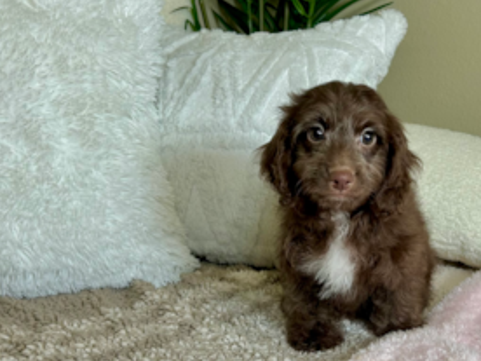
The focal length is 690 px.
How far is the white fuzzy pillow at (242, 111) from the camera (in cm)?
81.2
